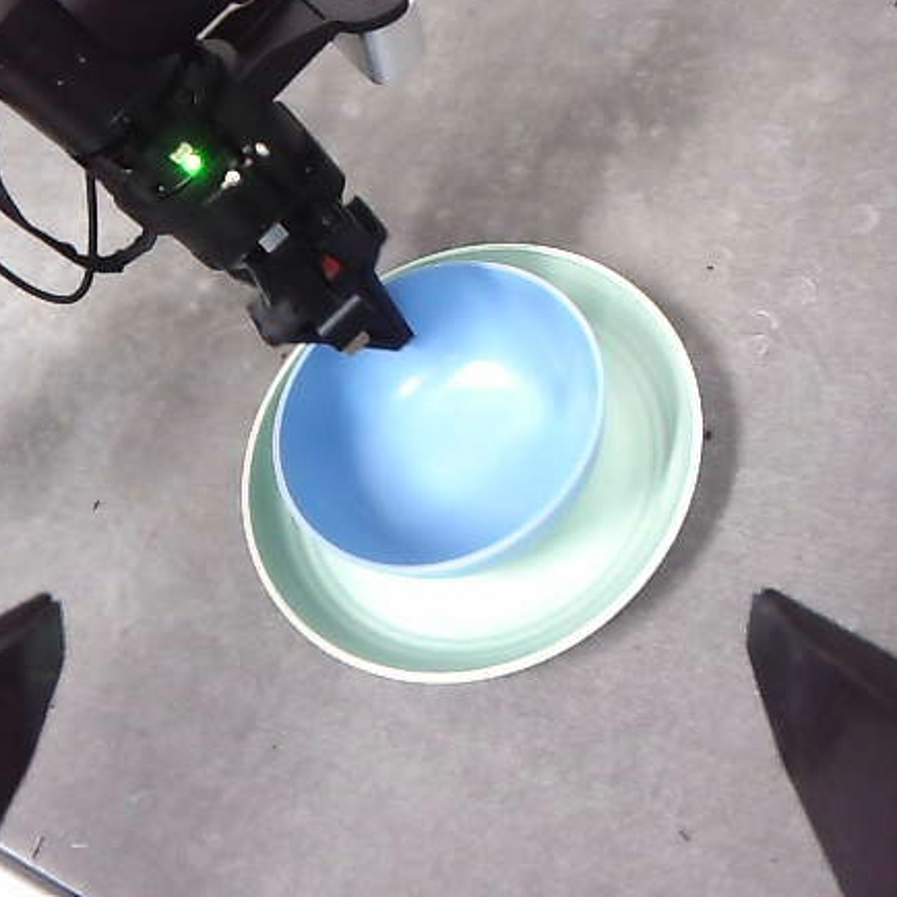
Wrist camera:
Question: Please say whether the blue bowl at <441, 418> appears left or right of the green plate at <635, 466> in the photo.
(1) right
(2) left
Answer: 2

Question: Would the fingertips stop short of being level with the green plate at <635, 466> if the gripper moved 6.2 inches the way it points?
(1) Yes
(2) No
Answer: 1

